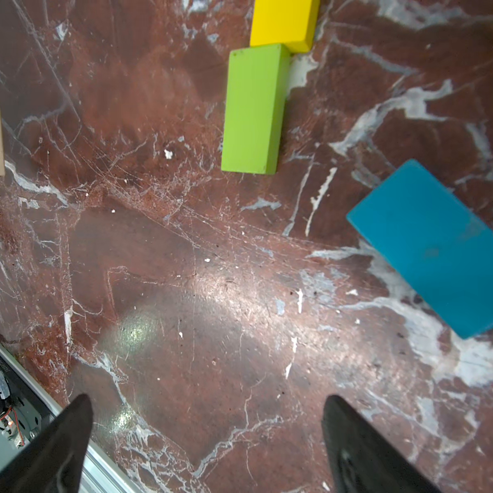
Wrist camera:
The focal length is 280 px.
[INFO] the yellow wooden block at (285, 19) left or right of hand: Right.
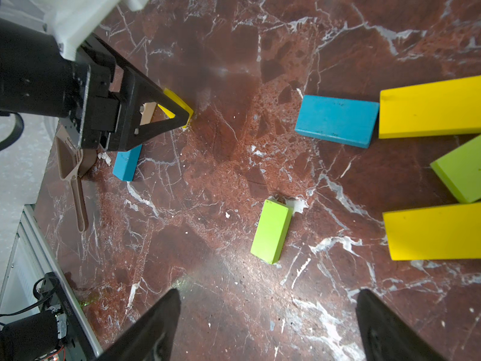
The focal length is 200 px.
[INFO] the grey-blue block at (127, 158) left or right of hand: Left.
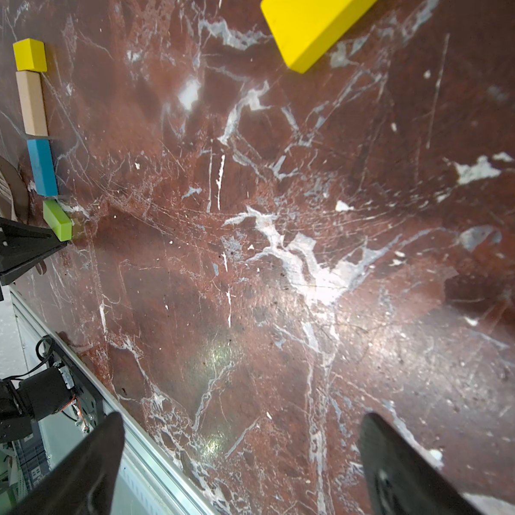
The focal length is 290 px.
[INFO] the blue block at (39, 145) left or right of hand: Left.
